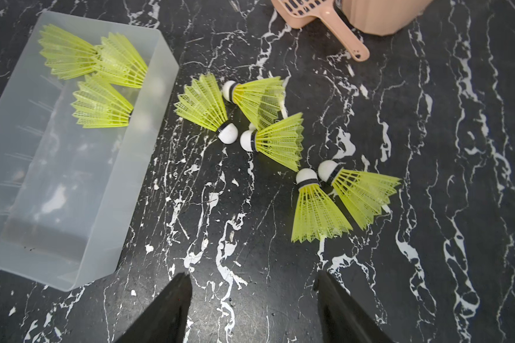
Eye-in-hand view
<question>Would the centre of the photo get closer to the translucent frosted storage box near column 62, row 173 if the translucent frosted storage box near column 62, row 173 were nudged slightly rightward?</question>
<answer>yes</answer>
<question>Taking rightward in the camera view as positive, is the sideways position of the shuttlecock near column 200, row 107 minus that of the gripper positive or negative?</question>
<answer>negative</answer>
